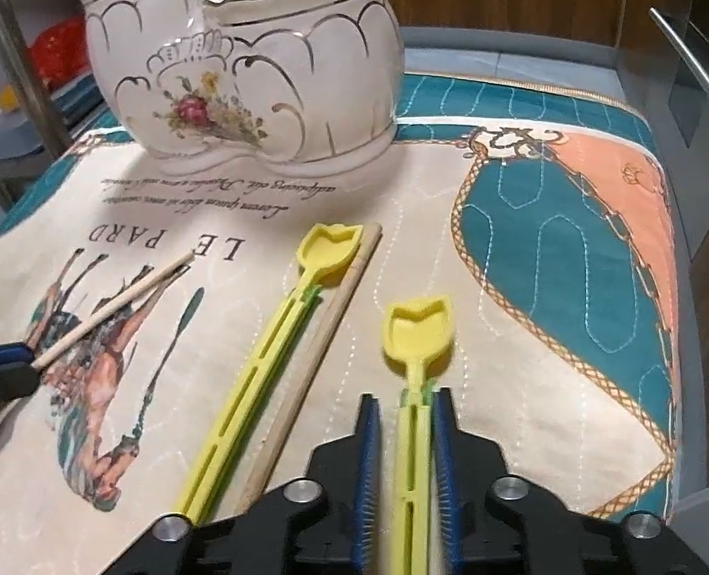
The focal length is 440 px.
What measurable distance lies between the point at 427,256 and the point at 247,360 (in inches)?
3.04

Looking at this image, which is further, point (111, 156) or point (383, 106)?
point (111, 156)

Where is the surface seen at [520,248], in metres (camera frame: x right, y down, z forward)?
(0.064, -0.015, 0.159)

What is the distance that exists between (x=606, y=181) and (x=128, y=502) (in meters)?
0.236

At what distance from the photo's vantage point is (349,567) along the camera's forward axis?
0.063 metres

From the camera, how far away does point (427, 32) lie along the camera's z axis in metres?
1.404

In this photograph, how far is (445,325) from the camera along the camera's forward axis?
0.138 m

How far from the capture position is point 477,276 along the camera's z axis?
0.155 meters

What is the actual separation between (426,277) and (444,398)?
58mm

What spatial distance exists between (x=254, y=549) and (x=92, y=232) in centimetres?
22.5

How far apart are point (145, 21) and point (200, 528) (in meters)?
0.202

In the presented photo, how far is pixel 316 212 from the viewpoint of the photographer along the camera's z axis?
0.193 metres

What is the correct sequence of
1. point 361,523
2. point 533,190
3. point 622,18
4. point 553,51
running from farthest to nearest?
point 553,51 → point 622,18 → point 533,190 → point 361,523

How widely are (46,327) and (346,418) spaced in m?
0.166

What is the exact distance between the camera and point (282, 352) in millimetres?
146

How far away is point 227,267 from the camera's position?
182mm

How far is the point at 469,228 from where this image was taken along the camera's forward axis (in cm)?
17.1

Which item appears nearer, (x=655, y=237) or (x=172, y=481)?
(x=172, y=481)

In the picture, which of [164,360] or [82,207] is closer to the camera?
[164,360]

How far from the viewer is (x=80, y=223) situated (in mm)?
232

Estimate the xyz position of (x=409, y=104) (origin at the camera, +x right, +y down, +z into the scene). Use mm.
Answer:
(30, -107, 237)

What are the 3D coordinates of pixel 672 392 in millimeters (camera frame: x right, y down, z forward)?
(106, 35, 115)

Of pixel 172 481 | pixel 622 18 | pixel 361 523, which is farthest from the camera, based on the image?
pixel 622 18
